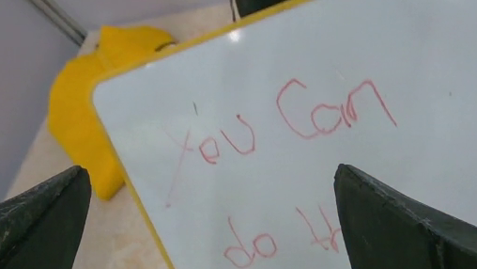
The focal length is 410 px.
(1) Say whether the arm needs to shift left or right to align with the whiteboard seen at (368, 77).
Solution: right
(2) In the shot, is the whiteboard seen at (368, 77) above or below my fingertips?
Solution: above
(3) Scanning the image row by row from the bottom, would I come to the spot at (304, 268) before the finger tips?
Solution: yes
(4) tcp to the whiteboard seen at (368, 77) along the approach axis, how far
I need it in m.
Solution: 0.14 m
